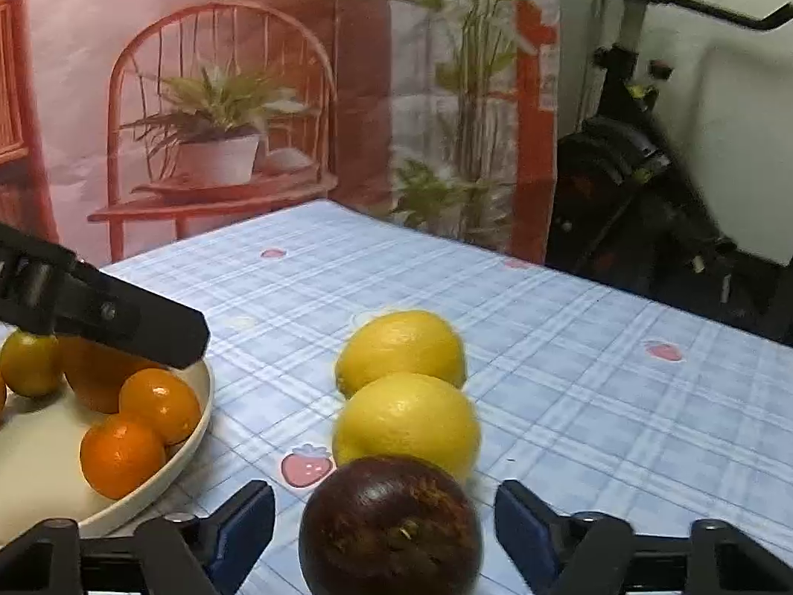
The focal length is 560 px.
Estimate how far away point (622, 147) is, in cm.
115.7
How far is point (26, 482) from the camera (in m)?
0.227
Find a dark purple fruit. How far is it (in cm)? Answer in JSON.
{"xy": [387, 529], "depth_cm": 12.7}
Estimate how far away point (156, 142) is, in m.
0.929
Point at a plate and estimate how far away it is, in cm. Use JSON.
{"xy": [23, 479], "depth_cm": 23.0}
